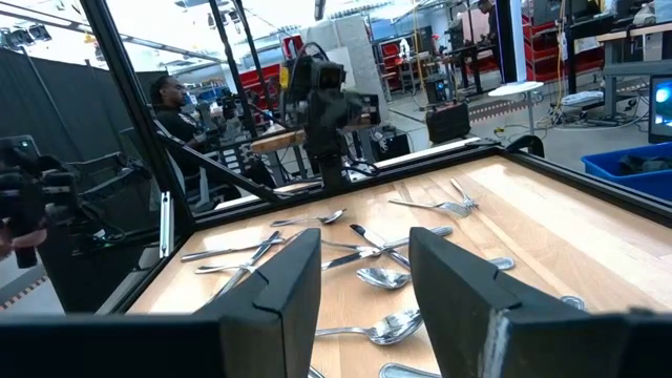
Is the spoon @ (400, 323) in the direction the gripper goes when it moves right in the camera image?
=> Yes
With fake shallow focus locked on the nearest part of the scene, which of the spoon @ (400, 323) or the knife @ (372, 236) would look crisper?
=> The spoon
